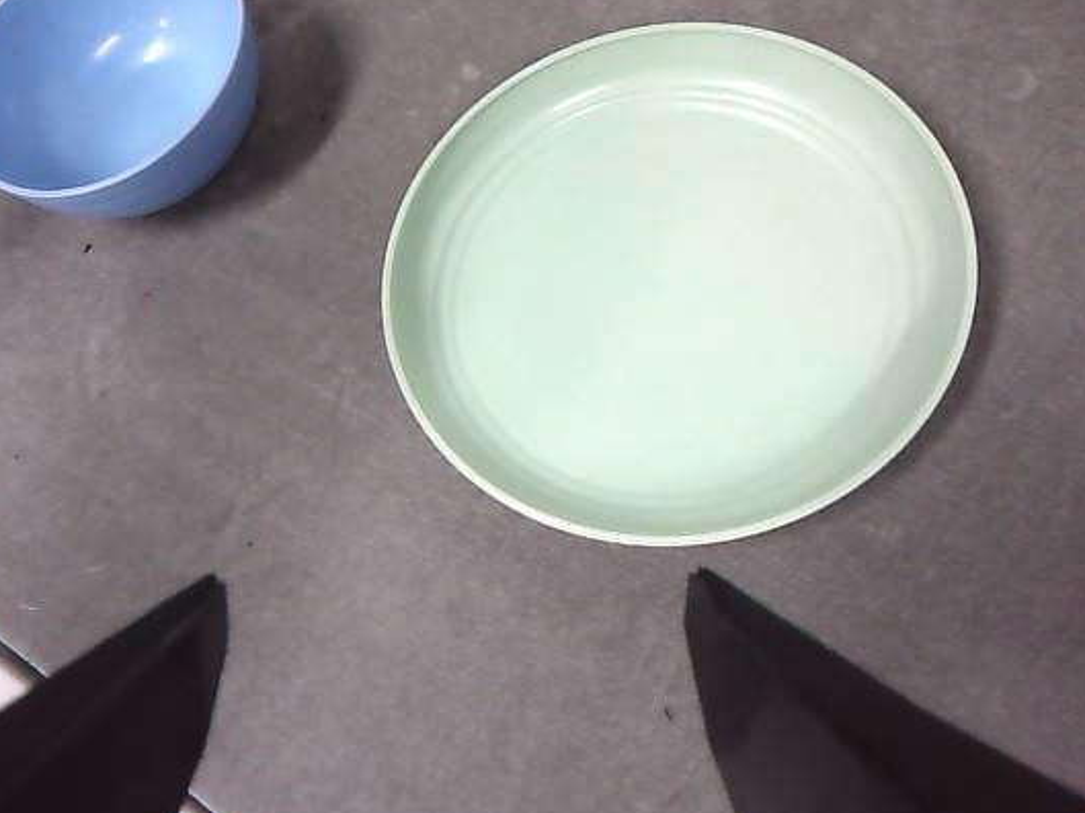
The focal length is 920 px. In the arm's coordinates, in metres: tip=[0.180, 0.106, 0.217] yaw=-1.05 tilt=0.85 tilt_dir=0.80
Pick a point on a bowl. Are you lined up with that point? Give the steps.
Bowl: pixel (109, 68)
Spot straight below the gripper: (635, 727)
Offset right in the image ≈ -0.227 m
Offset up in the image ≈ 0.301 m
Image right, in the arm's axes = (cos(yaw), sin(yaw)) = (cos(-1.05), sin(-1.05)) = (0.498, -0.867)
Image up, in the arm's axes = (-sin(yaw), cos(yaw)) = (0.867, 0.498)
Move = offset right × image right + offset up × image up = -0.227 × (0.498, -0.867) + 0.301 × (0.867, 0.498) = (0.148, 0.347) m
New position = tip + move = (0.180, 0.106) + (0.148, 0.347) = (0.328, 0.453) m
Distance to move = √(0.148² + 0.347²) = 0.377 m
Lined up (within 0.02 m)? 0.377 ≥ 0.02, so no
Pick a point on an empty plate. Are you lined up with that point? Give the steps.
Empty plate: pixel (679, 276)
Spot straight below the gripper: (635, 727)
Offset right in the image ≈ 0.029 m
Offset up in the image ≈ 0.157 m
Image right, in the arm's axes = (cos(yaw), sin(yaw)) = (cos(-1.05), sin(-1.05)) = (0.498, -0.867)
Image up, in the arm's axes = (-sin(yaw), cos(yaw)) = (0.867, 0.498)
Move = offset right × image right + offset up × image up = 0.029 × (0.498, -0.867) + 0.157 × (0.867, 0.498) = (0.151, 0.053) m
New position = tip + move = (0.180, 0.106) + (0.151, 0.053) = (0.331, 0.159) m
Distance to move = √(0.151² + 0.053²) = 0.160 m
Lined up (within 0.02 m)? 0.160 ≥ 0.02, so no
